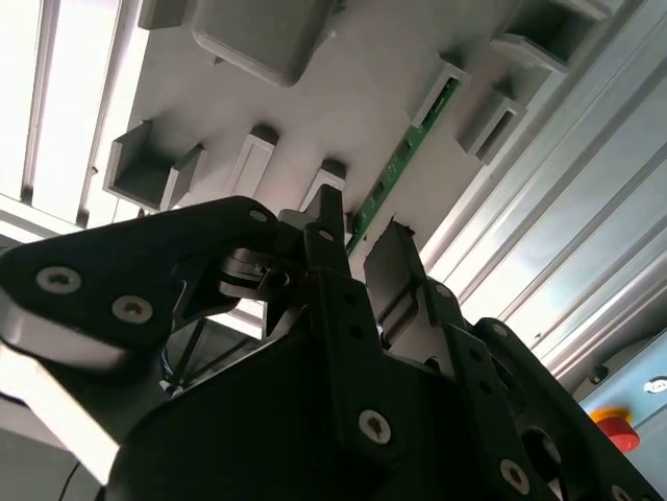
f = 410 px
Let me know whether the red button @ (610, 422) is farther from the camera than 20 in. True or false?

false

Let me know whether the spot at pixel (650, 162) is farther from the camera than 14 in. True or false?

false

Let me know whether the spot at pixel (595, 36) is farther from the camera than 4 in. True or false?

true

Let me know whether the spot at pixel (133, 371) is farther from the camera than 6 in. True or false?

false

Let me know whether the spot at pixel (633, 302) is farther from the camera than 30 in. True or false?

false

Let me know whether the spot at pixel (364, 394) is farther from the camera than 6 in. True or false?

false

